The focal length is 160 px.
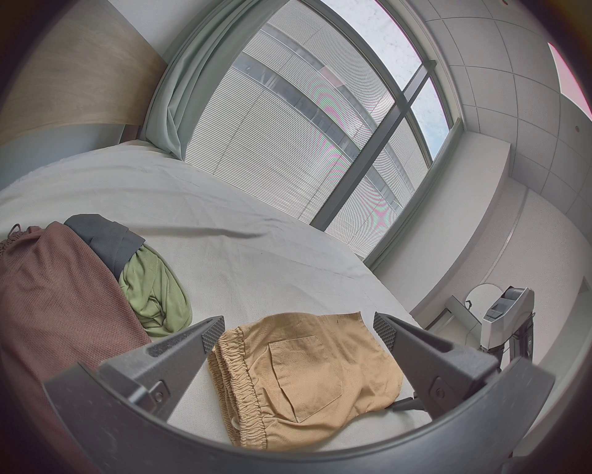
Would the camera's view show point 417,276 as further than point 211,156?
Yes

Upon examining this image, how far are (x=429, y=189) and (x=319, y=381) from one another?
7.786 feet

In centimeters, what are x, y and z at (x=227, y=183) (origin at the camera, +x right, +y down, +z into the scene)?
(-44.6, -35.1, 95.7)

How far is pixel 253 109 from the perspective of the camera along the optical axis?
85.3 cm

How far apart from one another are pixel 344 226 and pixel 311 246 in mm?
884

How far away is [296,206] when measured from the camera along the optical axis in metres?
1.395

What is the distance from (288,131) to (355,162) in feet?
2.335

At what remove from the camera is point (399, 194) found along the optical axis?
170.4 cm

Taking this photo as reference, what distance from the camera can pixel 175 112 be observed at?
597 mm

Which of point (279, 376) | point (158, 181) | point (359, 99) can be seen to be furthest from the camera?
point (359, 99)

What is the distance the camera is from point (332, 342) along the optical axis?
316 millimetres

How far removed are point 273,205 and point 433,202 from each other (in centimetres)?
198.8

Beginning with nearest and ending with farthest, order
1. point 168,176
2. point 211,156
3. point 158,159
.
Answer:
point 168,176 < point 158,159 < point 211,156

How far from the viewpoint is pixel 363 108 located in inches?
44.39

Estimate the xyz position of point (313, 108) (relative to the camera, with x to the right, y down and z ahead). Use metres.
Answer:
(0.129, -0.976, 0.999)

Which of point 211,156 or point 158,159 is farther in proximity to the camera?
point 211,156

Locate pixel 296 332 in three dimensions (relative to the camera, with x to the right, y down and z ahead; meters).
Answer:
(0.000, 0.169, 0.258)

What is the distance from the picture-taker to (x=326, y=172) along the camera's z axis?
1337 mm

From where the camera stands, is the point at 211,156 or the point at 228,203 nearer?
the point at 228,203

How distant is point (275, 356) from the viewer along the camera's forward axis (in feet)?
0.673

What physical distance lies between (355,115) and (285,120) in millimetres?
672

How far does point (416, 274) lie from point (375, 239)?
680 mm

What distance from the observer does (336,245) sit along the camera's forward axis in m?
1.344
